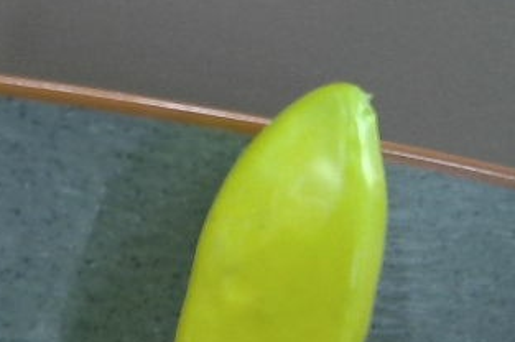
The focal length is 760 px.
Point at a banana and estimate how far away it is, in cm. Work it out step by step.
Location: (277, 309)
Endpoints: (193, 269), (370, 311)
Apparent size = √((370 − 193)² + (311 − 269)²) = 182 px
Physical size ≈ 3.3 cm
Distance from the camera = focal length × physical size ÷ apparent size = 760 × 3.3 ÷ 182 = 13.8 cm
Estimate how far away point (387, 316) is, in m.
0.183
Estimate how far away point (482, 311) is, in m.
0.187
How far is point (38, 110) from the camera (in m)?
0.143
